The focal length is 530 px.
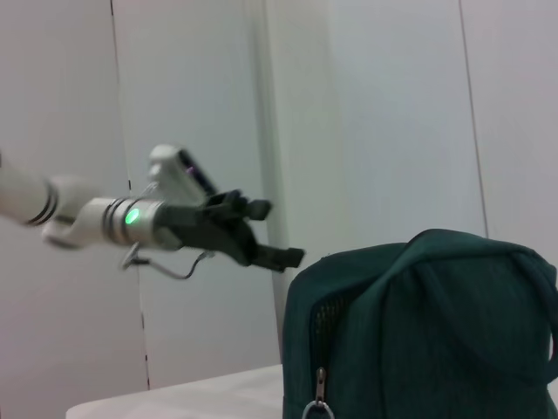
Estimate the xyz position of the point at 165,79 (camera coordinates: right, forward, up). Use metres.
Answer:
(-0.310, 1.372, 0.339)

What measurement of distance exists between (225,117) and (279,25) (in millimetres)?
271

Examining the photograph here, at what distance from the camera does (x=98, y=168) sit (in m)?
1.342

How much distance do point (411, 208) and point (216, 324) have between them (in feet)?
2.262

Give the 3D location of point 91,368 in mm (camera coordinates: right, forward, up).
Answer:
(-467, 1290, -381)

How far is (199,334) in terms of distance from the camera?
1.341m

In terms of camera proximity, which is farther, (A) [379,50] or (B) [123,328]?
(B) [123,328]

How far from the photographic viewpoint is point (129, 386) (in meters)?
1.300

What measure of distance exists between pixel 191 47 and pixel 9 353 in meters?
0.870

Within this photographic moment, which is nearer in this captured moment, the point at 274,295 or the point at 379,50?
the point at 379,50

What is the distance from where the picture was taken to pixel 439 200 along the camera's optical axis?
0.794 m

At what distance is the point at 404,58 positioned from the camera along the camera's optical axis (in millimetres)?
838

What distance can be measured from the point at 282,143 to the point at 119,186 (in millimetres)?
428

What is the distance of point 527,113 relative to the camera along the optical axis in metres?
0.644

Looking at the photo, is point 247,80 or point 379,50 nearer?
point 379,50

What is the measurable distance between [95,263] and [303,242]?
525 millimetres

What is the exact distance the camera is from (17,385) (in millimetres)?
1244

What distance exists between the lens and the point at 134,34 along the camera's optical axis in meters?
1.367

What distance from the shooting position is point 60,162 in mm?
1325

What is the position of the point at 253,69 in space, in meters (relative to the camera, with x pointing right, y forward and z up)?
(-0.083, 1.392, 0.373)

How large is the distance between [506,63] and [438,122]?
0.140 metres
